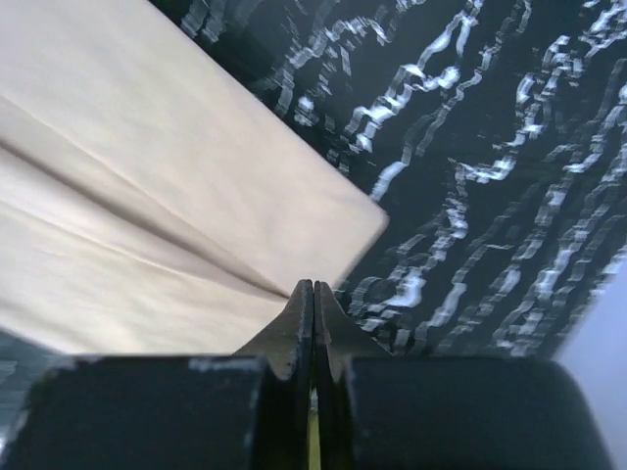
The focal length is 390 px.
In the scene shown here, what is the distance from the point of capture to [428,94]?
0.32m

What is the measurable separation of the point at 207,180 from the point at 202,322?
110mm

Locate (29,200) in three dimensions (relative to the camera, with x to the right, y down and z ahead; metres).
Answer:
(-0.178, -0.024, 0.235)

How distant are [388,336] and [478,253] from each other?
125 mm

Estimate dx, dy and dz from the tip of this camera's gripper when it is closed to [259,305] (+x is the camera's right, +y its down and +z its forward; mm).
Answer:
(-46, 34, 162)

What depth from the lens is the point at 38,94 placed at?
22.3cm

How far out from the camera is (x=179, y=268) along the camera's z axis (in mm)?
281

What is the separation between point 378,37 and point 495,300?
29.1 cm

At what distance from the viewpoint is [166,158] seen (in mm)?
258

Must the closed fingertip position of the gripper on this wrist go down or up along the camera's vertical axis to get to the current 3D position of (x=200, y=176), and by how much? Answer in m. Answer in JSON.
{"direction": "up", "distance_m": 0.063}

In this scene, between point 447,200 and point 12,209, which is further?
point 447,200

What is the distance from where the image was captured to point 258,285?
0.31 metres

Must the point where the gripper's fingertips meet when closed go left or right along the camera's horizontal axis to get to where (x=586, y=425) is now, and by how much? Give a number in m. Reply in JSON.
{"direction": "right", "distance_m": 0.024}

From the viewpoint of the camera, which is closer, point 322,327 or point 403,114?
point 322,327

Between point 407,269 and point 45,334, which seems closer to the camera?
point 45,334

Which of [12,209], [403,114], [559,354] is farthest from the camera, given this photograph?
[559,354]

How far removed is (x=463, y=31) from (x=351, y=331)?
0.32m

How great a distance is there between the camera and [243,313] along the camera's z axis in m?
0.31

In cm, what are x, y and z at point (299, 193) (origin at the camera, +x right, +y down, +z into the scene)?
(-1.4, -3.6, 30.0)

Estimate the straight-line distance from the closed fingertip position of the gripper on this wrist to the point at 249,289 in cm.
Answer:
16.5

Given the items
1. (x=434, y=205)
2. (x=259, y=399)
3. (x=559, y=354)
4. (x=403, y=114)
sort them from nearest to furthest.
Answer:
1. (x=259, y=399)
2. (x=403, y=114)
3. (x=434, y=205)
4. (x=559, y=354)

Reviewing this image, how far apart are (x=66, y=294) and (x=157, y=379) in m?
0.27

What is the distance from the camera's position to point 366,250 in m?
0.34

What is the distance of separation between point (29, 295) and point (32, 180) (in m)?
0.08

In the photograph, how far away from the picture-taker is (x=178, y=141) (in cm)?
25.8

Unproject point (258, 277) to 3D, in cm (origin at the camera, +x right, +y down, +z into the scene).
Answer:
(-4.7, 3.0, 30.5)

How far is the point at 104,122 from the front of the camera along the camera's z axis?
0.24 meters
